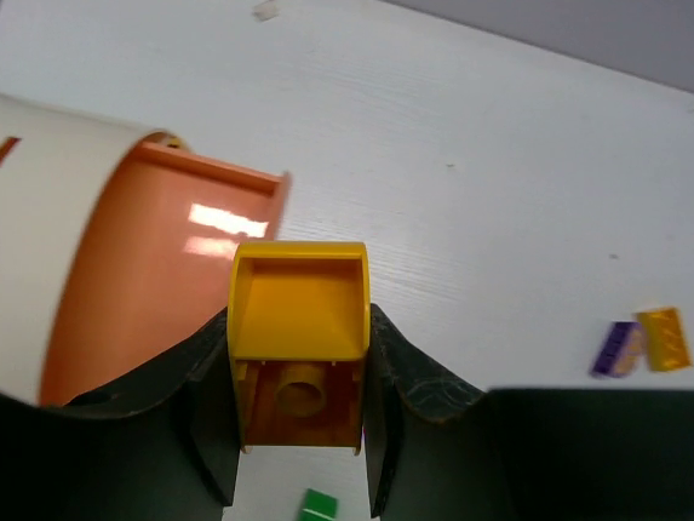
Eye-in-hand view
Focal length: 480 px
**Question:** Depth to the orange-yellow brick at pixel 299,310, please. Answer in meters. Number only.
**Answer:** 0.128

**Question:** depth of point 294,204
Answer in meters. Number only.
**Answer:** 0.496

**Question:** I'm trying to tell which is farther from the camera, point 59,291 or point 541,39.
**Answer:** point 541,39

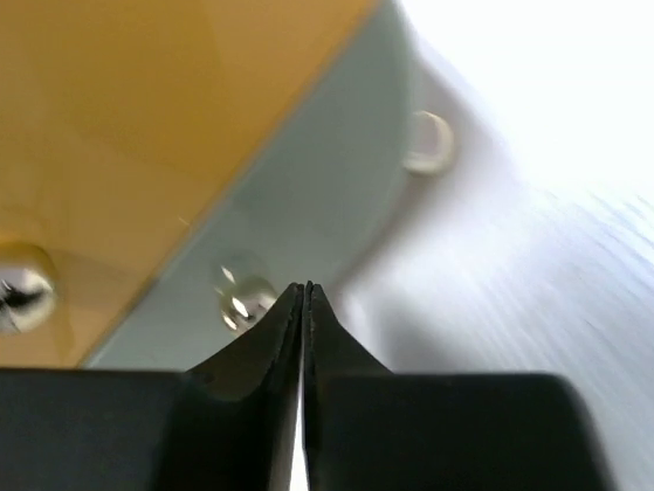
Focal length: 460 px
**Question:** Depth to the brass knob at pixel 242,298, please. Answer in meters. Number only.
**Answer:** 0.162

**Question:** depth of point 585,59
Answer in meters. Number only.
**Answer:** 0.158

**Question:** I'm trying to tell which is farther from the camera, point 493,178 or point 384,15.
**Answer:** point 493,178

